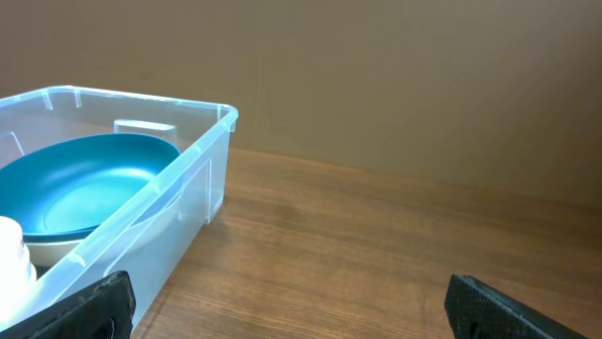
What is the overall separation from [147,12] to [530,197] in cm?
75.2

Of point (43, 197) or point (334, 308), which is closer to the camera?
point (334, 308)

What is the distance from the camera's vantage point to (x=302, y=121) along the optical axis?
0.612m

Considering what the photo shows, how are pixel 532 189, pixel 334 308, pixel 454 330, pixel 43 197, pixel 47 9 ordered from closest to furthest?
pixel 454 330 → pixel 334 308 → pixel 43 197 → pixel 532 189 → pixel 47 9

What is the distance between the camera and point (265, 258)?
0.365 meters

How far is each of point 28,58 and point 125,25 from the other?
0.851 ft

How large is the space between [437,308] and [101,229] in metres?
0.305

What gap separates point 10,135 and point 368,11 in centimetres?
50.7

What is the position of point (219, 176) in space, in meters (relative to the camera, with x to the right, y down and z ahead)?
(-0.105, 0.008, 0.422)

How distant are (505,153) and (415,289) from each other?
35.0cm

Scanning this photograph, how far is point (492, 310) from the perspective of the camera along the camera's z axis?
7.5 cm

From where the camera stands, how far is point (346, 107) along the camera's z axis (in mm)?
583

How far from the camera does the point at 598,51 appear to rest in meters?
0.470

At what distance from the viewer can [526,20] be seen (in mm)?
468

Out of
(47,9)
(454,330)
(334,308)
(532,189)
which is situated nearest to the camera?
(454,330)

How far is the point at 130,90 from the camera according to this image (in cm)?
66.3

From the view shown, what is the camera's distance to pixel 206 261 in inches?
13.84

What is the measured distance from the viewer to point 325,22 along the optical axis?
1.729 feet

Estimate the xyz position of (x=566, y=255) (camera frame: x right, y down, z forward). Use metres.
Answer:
(0.346, 0.113, 0.426)

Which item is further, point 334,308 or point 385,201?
point 385,201

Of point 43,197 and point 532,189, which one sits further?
point 532,189

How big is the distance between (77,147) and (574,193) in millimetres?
771

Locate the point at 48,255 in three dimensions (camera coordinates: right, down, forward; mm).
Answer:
(-221, 75, 282)
